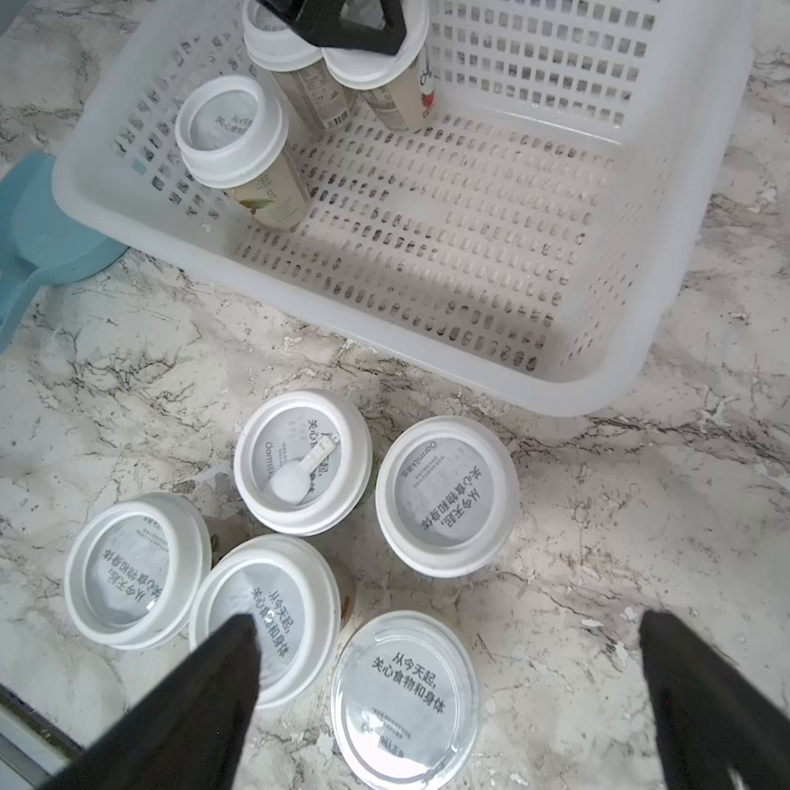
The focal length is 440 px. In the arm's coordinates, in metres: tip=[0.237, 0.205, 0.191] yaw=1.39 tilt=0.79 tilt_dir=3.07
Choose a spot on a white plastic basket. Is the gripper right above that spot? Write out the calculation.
White plastic basket: pixel (490, 248)
Where the gripper would land: (476, 583)
Error right in the picture ≈ 0.015 m
Error up in the picture ≈ 0.213 m
Picture right, in the arm's axes = (cos(yaw), sin(yaw)) = (cos(1.39), sin(1.39)) = (0.180, 0.984)
Picture up, in the arm's axes = (-sin(yaw), cos(yaw)) = (-0.984, 0.180)
Move = error right · picture right + error up · picture up = 0.015 · (0.180, 0.984) + 0.213 · (-0.984, 0.180) = (-0.207, 0.053) m
Target = tip + move = (0.237, 0.205) + (-0.207, 0.053) = (0.030, 0.258) m
Distance to move = √((-0.207)² + 0.053²) = 0.214 m
Lined up (within 0.02 m)? 0.214 ≥ 0.02, so no
